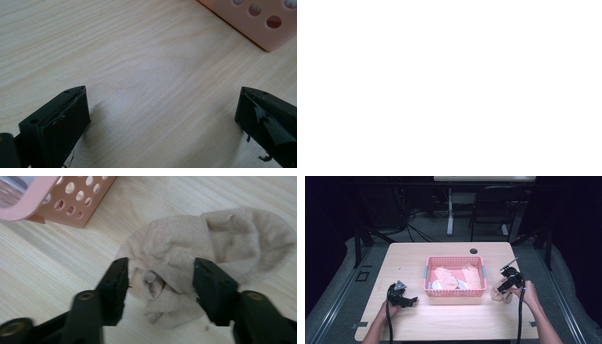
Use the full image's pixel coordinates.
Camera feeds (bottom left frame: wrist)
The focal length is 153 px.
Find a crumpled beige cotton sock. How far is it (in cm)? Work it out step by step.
Pixel: (206, 252)
Opposite edges: (133, 295), (270, 212)
Span in the image = sqrt((270 - 133)**2 + (295 - 212)**2) = 160 px
Actual span ~ 15.2 cm
Depth = focal length * actual span / span in the image = 153 * 15.2 / 160 = 14.5 cm
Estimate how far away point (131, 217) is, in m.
0.164
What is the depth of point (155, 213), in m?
0.162
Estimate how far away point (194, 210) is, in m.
0.159
